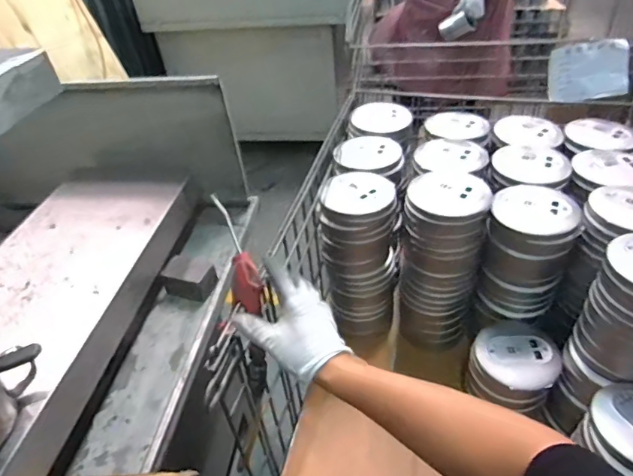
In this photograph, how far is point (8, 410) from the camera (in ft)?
1.656

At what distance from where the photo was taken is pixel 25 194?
3.410ft

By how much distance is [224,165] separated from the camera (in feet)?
3.116

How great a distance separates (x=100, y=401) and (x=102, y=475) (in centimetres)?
11.3

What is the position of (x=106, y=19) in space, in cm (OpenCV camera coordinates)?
(-97.3, -100.9, 220.8)

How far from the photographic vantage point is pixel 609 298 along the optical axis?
587 millimetres

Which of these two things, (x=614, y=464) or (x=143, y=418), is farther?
(x=143, y=418)

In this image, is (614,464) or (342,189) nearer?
(614,464)

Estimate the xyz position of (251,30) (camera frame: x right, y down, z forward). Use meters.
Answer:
(-0.291, -0.943, 2.132)

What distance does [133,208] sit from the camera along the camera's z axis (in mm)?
819

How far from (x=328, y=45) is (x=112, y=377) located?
181.1 centimetres

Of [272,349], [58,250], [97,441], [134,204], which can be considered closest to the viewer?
[272,349]

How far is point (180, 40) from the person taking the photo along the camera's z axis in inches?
85.14

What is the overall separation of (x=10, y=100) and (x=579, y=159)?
84.1 cm

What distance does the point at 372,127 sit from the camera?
1.011 m

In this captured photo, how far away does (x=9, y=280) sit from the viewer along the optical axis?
0.705 meters

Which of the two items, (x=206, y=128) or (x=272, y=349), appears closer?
(x=272, y=349)

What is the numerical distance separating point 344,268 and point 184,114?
16.59 inches

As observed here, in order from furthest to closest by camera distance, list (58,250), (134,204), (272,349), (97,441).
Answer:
(134,204)
(58,250)
(97,441)
(272,349)

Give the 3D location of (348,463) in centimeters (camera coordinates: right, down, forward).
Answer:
(5.3, 37.5, 74.2)

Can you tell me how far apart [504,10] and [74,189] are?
1687 millimetres

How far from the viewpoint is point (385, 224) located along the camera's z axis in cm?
80.1

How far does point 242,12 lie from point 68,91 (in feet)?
4.659
